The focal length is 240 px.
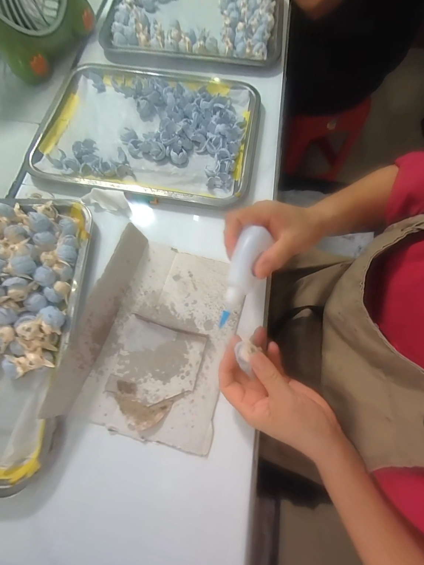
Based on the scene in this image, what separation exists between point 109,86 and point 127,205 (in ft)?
0.87

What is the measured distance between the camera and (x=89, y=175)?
0.38m

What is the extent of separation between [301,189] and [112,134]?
0.66 m

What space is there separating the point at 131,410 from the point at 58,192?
0.34 m

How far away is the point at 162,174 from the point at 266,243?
240 mm

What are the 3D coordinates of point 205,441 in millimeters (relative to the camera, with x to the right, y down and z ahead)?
(-7, 179, 269)

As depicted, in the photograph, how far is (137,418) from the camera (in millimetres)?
273

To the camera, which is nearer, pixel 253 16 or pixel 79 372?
pixel 79 372

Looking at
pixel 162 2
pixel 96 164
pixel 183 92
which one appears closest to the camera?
pixel 96 164

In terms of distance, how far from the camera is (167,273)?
333 mm

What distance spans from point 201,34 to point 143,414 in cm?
64.7

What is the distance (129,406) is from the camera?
0.28 metres

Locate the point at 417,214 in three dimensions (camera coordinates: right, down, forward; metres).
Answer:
(0.220, -0.073, 0.255)

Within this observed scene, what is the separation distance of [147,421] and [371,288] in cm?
28.2

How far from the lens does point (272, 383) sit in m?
0.23

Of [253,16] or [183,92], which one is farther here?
[253,16]

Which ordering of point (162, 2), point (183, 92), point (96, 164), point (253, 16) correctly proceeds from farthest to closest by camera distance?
point (162, 2)
point (253, 16)
point (183, 92)
point (96, 164)

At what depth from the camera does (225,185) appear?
0.37 metres

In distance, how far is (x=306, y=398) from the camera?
0.23 meters

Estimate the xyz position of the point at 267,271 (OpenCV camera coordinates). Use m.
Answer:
(0.054, -0.010, 0.229)

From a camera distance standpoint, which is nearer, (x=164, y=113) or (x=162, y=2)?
(x=164, y=113)

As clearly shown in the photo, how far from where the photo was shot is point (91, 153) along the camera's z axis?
38.2cm

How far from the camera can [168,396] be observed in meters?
0.28
